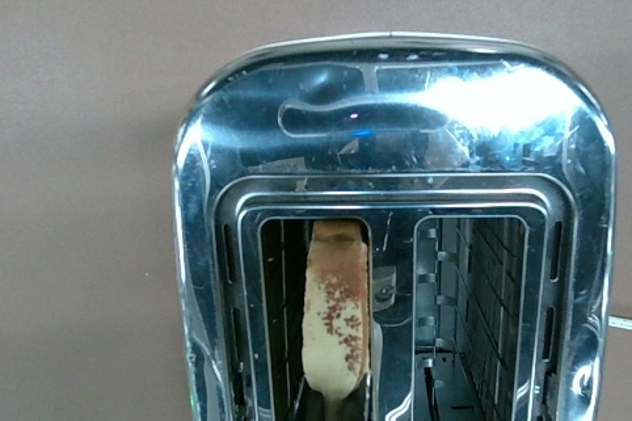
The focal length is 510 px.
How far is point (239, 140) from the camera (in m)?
0.161
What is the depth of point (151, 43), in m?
0.324
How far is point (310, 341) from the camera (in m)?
0.146
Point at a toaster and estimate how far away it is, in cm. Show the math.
Location: (464, 148)
Endpoints: (175, 228), (609, 278)
Span in the image = √((609 - 175)² + (278 - 228)²) = 437 px
Actual span ≈ 15.0 cm
Depth = focal length · actual span / span in the image = 510 · 15.0 / 437 = 17.5 cm
